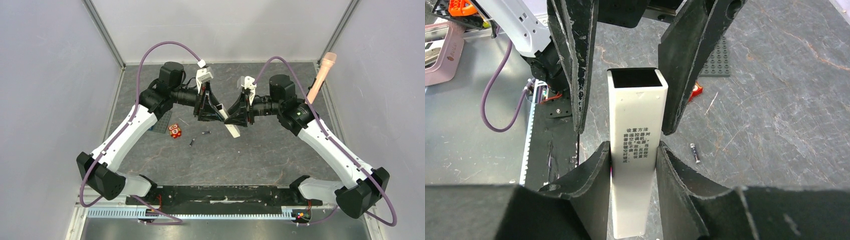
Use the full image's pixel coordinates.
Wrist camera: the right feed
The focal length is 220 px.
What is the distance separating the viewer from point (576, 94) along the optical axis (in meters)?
0.11

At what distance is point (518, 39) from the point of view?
15.66 inches

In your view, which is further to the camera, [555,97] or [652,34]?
[652,34]

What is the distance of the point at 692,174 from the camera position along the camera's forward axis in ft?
0.28

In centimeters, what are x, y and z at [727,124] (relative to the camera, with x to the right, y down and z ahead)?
(19.7, 1.0, 47.1)

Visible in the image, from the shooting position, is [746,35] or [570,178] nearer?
[570,178]

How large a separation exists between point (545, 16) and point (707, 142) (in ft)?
2.16

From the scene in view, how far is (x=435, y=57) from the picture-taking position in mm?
620

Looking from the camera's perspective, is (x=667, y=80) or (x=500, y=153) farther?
(x=500, y=153)

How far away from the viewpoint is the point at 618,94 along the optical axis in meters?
0.10

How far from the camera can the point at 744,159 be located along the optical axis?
43.3 centimetres

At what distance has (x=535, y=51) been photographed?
418mm

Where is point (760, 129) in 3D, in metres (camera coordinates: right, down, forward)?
(0.263, 0.020, 0.456)

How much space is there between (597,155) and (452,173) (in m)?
0.57

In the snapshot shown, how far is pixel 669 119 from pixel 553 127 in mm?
442

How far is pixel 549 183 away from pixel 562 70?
0.25 metres

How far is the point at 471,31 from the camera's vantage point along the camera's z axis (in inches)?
28.78
